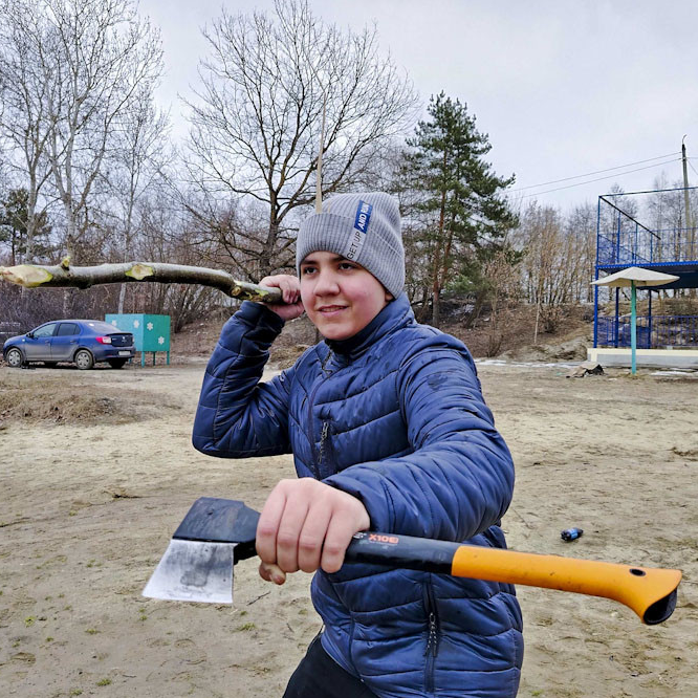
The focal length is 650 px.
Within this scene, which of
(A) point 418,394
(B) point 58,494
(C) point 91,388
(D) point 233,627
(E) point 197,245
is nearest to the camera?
(A) point 418,394

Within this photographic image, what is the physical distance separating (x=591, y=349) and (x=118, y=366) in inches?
598

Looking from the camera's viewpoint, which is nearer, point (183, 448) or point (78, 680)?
point (78, 680)

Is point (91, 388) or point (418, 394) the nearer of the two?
point (418, 394)

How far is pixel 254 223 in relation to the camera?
1178 inches

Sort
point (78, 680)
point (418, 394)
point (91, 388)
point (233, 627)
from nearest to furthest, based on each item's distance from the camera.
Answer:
point (418, 394) < point (78, 680) < point (233, 627) < point (91, 388)

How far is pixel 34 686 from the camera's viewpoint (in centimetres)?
285

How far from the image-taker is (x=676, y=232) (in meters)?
25.3

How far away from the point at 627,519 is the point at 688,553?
2.50 feet

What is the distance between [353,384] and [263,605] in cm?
264

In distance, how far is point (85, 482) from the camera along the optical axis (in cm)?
685

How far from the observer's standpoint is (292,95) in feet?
89.5

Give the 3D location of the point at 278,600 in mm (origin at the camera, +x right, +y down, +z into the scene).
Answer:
(-421, 1488, 3834)

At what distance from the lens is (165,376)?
17296 millimetres

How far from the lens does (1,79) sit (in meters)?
25.3

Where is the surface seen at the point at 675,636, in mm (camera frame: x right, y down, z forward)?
(1697, 1497, 3458)

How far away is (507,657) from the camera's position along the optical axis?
1389mm

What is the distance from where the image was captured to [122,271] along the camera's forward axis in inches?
70.7

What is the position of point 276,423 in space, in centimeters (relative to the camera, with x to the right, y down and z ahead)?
(-23, 23, 202)

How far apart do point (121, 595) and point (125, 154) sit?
29.4 m

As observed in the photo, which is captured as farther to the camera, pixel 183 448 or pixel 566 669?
pixel 183 448

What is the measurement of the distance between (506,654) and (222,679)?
202 cm

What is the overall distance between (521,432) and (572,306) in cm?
2492
